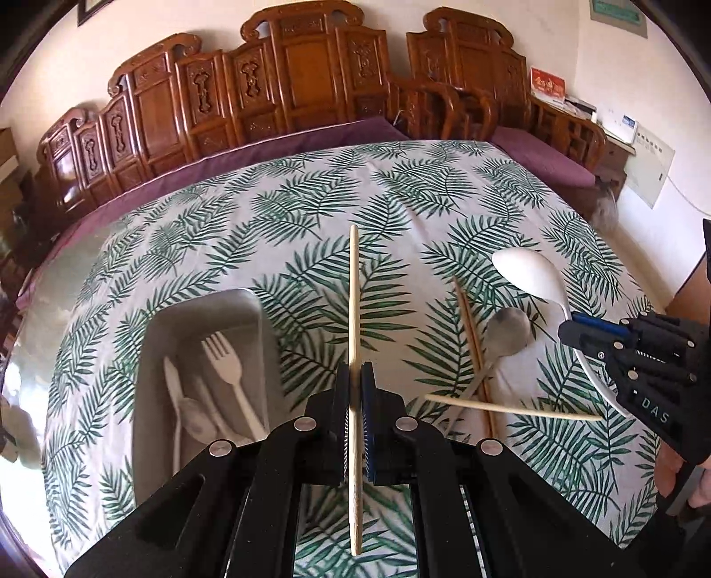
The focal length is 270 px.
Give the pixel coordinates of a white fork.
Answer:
[226, 369]

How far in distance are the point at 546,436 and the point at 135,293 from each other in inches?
20.45

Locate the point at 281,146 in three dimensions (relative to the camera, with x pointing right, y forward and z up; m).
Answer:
(-0.268, 0.854, 0.567)

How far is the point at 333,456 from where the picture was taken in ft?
0.232

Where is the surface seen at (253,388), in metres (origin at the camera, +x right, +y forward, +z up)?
(-0.088, 0.218, -0.075)

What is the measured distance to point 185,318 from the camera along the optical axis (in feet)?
0.738

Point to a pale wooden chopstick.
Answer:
(353, 302)

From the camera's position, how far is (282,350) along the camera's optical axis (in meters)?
0.243

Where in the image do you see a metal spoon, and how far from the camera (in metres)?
[506,333], 0.230 metres

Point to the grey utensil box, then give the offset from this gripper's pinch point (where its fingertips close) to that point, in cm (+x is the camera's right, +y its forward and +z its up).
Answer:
(200, 307), offset (-14.2, 9.2, 3.1)

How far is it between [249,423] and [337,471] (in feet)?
0.531

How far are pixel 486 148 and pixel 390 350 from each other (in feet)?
1.950

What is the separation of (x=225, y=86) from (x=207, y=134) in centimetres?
22.8

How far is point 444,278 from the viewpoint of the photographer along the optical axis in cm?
28.5

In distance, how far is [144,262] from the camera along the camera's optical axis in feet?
1.136

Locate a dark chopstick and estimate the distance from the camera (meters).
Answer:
(471, 338), 0.238 meters

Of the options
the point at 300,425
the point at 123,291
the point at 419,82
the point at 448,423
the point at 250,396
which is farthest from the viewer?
the point at 419,82

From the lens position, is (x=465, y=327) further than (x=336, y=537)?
Yes

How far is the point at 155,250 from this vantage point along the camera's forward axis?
35.7cm

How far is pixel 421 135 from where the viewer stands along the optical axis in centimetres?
78.9

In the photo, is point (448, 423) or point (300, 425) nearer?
point (300, 425)

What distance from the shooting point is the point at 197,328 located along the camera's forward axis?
0.237m
